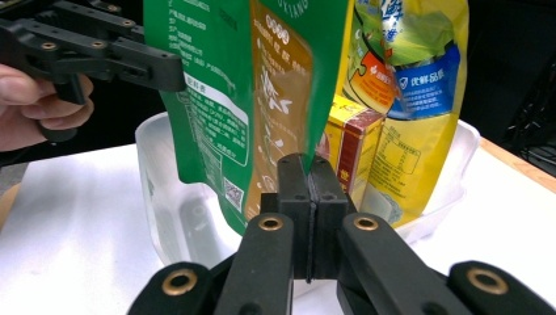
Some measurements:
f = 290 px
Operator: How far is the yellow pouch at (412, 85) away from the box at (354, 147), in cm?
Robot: 5.1 cm
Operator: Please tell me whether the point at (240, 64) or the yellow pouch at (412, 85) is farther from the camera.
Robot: the yellow pouch at (412, 85)
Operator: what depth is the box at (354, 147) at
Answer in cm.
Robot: 16.1 cm
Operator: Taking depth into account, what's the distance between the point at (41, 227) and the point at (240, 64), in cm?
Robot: 23.9 cm
